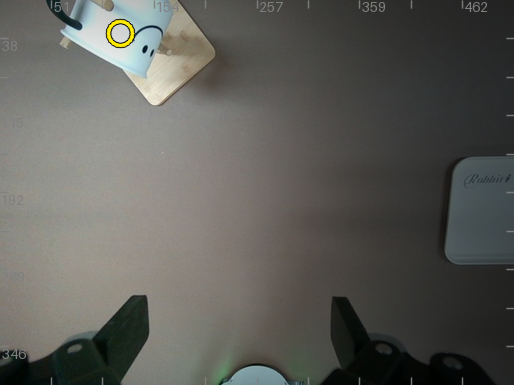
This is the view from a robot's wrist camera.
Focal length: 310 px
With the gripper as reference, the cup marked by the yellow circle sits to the left.
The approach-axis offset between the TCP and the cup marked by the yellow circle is 6.8 inches.
